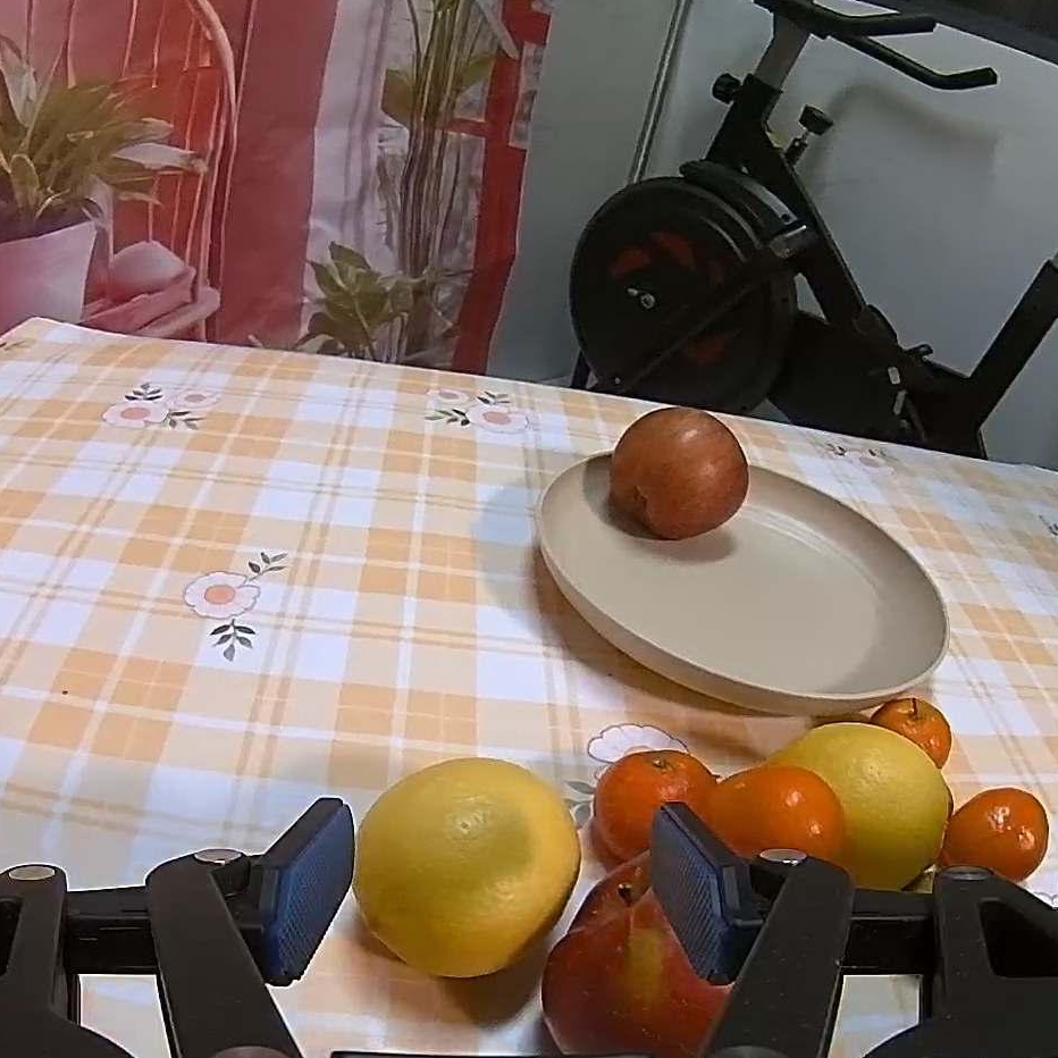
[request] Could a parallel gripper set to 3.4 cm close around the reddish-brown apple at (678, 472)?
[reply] no
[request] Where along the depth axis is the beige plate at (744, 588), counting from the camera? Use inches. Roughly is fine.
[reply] 15 in
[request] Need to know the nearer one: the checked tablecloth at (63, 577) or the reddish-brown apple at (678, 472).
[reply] the checked tablecloth
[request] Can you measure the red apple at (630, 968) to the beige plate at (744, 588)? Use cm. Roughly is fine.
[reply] 25 cm
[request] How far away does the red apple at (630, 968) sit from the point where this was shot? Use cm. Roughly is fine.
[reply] 17 cm
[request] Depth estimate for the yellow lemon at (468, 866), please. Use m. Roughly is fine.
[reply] 0.19 m
